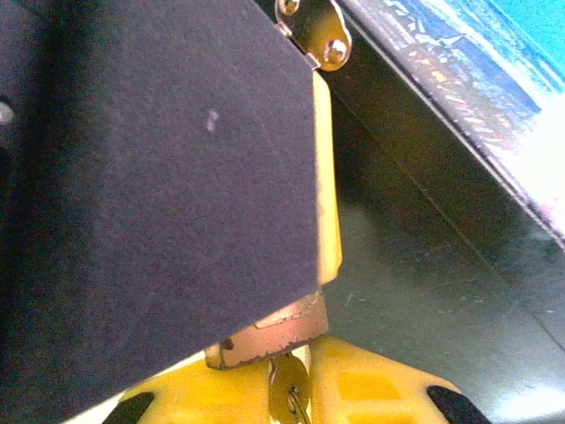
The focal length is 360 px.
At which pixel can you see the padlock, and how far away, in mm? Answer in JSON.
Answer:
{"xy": [267, 335], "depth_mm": 71}

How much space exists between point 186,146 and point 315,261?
0.023 metres

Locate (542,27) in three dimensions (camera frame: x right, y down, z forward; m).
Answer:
(0.173, -0.122, 0.233)

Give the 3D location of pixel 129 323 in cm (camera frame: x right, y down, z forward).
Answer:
(-1.3, 1.0, 3.1)

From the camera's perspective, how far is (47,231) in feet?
0.096

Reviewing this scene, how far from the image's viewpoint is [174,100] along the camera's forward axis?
1.48 inches

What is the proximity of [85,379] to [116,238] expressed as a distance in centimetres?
1.1

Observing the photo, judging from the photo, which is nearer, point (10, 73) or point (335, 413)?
point (10, 73)

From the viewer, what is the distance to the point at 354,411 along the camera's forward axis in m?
0.058

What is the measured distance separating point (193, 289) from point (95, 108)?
1.9cm

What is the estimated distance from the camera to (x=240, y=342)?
0.223 feet

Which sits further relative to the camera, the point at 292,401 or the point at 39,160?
the point at 292,401

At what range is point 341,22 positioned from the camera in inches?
3.21

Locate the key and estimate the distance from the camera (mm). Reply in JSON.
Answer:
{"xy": [287, 394], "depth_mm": 80}

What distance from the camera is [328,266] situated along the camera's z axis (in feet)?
0.168

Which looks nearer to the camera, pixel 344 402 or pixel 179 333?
pixel 179 333

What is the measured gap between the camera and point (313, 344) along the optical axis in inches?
3.22

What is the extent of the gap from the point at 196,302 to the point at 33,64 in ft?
0.091

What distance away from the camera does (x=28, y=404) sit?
2.7cm
